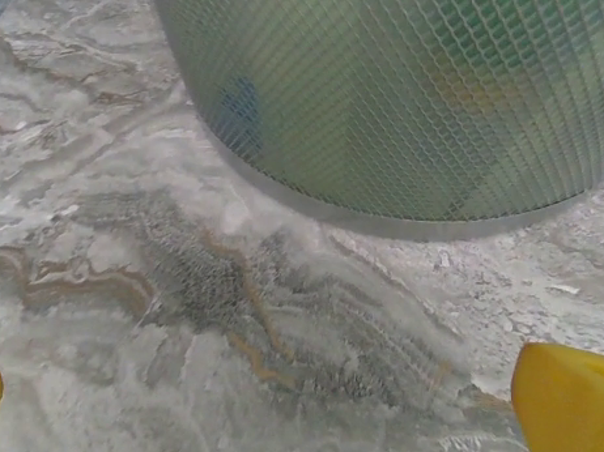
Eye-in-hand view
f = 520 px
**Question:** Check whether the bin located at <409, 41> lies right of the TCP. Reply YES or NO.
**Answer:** YES.

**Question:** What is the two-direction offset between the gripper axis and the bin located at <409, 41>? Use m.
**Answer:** 0.036 metres to the right, 0.051 metres up.

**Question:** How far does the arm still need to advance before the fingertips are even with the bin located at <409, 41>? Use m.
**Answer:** 0.052 metres.

